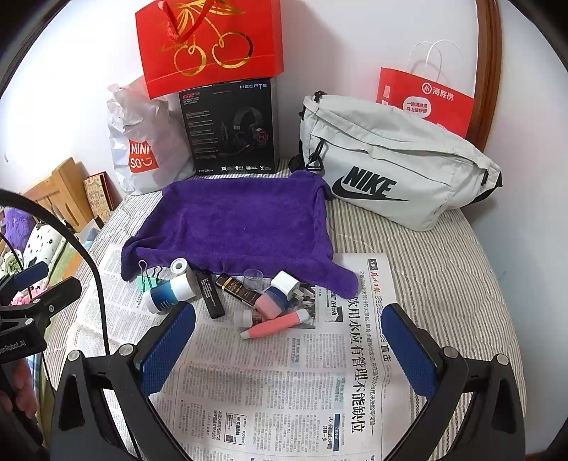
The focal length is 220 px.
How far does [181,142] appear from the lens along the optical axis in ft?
1.461

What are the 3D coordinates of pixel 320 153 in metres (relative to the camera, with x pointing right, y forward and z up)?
(0.059, 0.378, 0.161)

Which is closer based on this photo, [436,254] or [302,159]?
[436,254]

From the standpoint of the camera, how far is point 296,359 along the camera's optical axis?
0.228m

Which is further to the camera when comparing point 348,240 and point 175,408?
point 348,240

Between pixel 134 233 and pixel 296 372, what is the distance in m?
0.420

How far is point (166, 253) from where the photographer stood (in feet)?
0.996

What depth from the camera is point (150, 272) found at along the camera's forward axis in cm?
32.0

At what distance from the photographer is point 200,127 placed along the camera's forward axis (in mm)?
424

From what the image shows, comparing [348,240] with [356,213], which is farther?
[356,213]

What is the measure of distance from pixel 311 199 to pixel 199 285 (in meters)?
0.250

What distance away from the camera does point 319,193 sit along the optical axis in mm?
392

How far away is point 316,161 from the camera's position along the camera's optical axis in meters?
0.396

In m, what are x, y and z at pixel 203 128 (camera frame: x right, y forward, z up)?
(-0.195, 0.426, 0.259)

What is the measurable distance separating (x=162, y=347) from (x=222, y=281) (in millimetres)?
233

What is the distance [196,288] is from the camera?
302 mm
